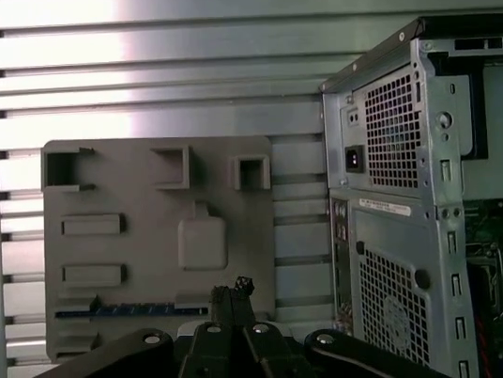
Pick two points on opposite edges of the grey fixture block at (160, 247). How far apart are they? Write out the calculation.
True size ≈ 21.9 cm
Edge pixels: (44, 252), (274, 244)
Size in pixels = √((274 - 44)² + (252 - 244)²) = 230 px
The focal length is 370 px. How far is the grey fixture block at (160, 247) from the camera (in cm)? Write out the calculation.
Distance = focal length · true size / size in pixels = 370 · 21.9 / 230 = 35.2 cm
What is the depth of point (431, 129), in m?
0.195
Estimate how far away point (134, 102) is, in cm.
36.4
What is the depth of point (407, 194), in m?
0.243
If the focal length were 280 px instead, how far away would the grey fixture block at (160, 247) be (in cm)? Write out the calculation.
Distance = focal length · true size / size in pixels = 280 · 21.9 / 230 = 26.7 cm
